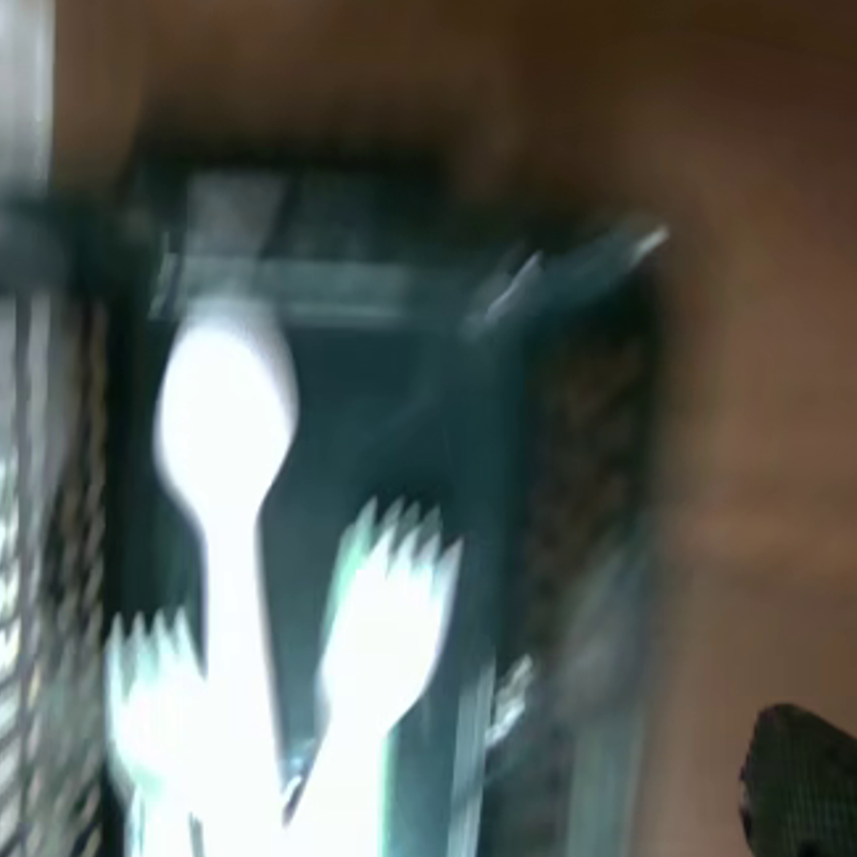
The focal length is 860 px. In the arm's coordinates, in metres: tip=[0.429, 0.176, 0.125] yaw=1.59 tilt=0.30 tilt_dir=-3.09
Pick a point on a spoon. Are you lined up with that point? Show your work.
Spoon: pixel (230, 386)
Going straight down, the gripper lands at: (355, 517)
Error right in the picture ≈ -0.031 m
Error up in the picture ≈ 0.034 m
Picture right, in the arm's axes = (cos(yaw), sin(yaw)) = (cos(1.59), sin(1.59)) = (-0.019, 1.000)
Picture up, in the arm's axes = (-sin(yaw), cos(yaw)) = (-1.000, -0.019)
Move = error right · picture right + error up · picture up = -0.031 · (-0.019, 1.000) + 0.034 · (-1.000, -0.019) = (-0.033, -0.032) m
Goal = tip + move = (0.429, 0.176) + (-0.033, -0.032) = (0.396, 0.144) m
Distance to move = √((-0.033)² + (-0.032)²) = 0.046 m
Lined up (within 0.02 m)? 0.046 ≥ 0.02, so no
